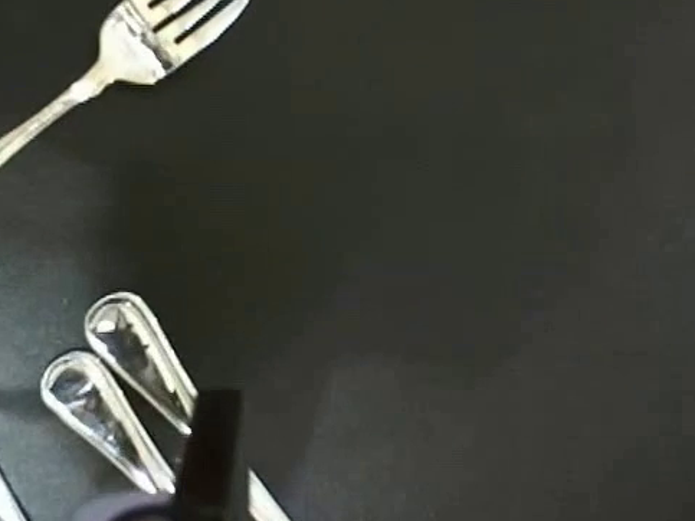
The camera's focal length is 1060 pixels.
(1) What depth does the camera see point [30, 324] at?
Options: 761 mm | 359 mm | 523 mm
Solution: 359 mm
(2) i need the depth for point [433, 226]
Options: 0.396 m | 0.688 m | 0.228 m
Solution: 0.396 m
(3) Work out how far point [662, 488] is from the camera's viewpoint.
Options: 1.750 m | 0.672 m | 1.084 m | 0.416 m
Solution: 0.416 m
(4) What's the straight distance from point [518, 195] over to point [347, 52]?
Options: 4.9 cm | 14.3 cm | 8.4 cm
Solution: 8.4 cm
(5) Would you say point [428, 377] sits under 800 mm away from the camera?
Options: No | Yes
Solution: Yes
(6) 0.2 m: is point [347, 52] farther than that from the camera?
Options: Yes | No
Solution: Yes
